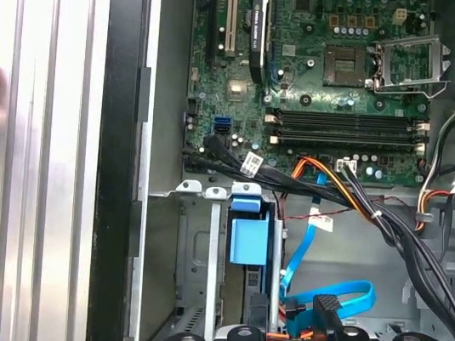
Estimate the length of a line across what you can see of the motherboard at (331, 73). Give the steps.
True span ≈ 22.0 cm
Edge pixels: (192, 65), (411, 79)
Span in pixels = √((411 − 192)² + (79 − 65)²) = 219 px
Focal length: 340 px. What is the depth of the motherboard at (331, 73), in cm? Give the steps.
Distance = focal length × true span ÷ span in pixels = 340 × 22.0 ÷ 219 = 34.2 cm
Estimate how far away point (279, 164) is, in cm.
33.9
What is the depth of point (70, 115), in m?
0.365
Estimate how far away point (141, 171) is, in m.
0.189
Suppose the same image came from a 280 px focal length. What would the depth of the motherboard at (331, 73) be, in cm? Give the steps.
Distance = focal length × true span ÷ span in pixels = 280 × 22.0 ÷ 219 = 28.1 cm
